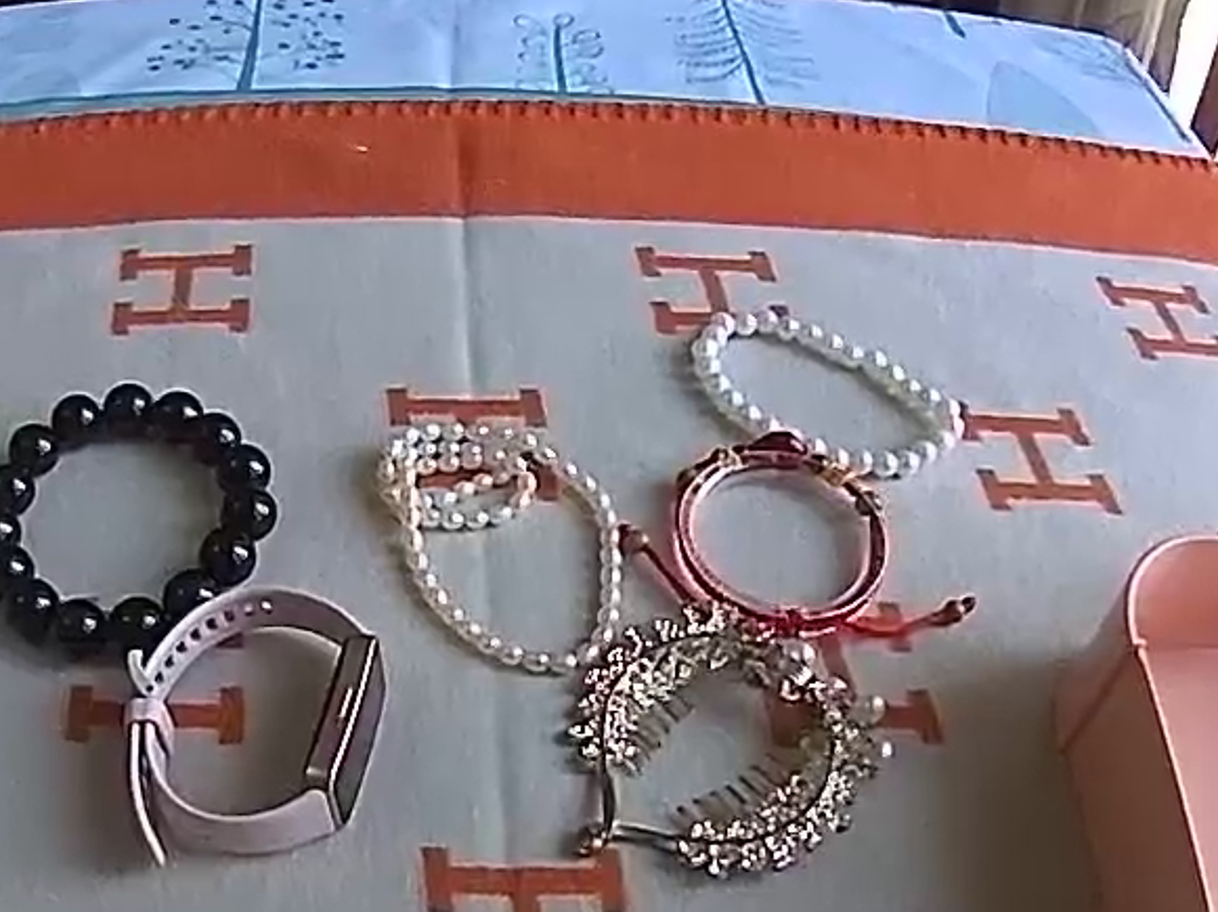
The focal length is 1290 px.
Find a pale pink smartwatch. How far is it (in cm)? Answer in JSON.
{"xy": [355, 699], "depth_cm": 28.8}
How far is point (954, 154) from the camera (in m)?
0.462
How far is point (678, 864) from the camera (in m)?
0.290
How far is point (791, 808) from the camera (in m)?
0.298
